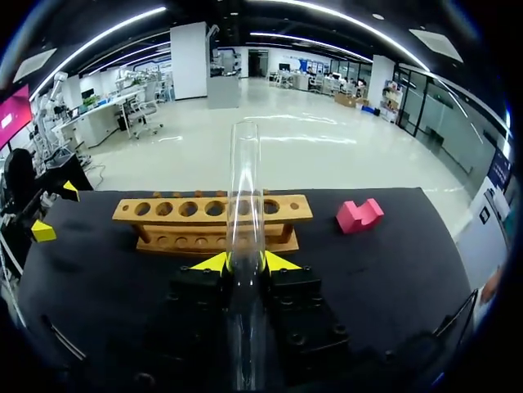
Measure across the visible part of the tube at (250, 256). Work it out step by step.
Physical size: about 2.1 cm
Endpoints: (227, 256), (264, 256)
Size in the image = 264 - 227 = 37 px
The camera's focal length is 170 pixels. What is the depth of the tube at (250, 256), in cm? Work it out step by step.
Distance from the camera = focal length * physical size / size in the image = 170 * 2.1 / 37 = 9.6 cm
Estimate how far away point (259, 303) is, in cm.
7.9
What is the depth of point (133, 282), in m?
0.17
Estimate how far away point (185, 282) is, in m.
0.07
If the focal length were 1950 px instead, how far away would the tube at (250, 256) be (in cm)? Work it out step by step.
Distance from the camera = focal length * physical size / size in the image = 1950 * 2.1 / 37 = 110.7 cm
